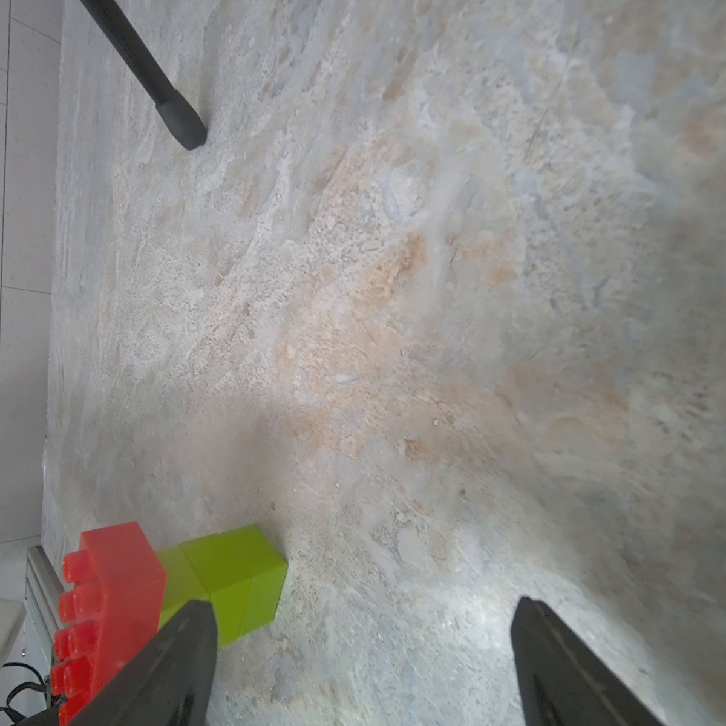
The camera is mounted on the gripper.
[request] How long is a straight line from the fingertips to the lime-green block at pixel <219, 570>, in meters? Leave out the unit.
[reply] 0.105
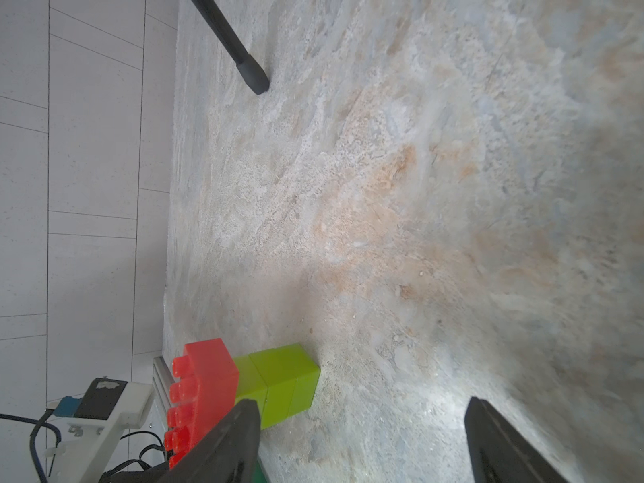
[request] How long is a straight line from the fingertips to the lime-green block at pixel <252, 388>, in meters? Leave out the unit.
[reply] 0.095
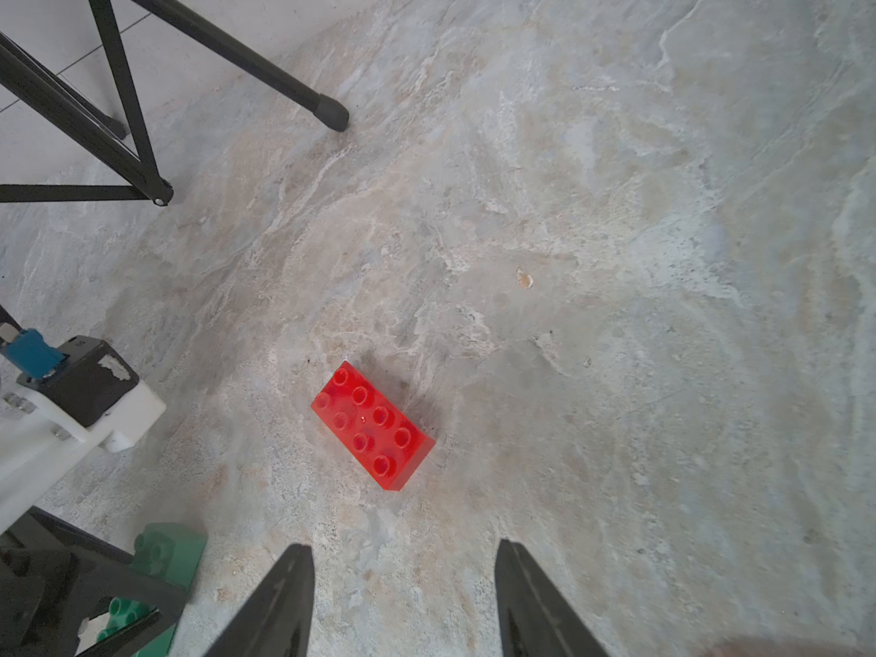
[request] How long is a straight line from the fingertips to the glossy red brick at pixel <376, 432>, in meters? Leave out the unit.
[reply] 0.096
